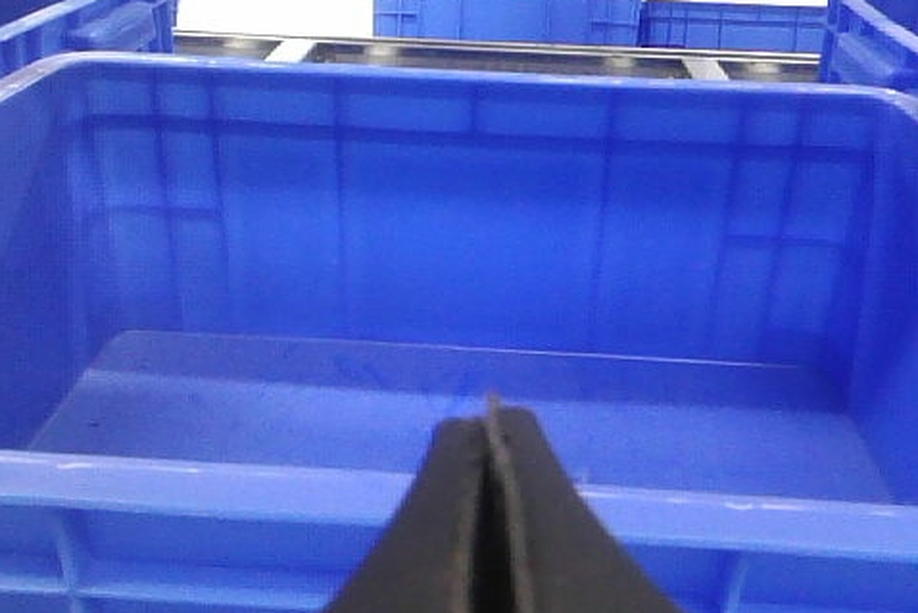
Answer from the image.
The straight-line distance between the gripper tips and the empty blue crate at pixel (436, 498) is 1.0 in.
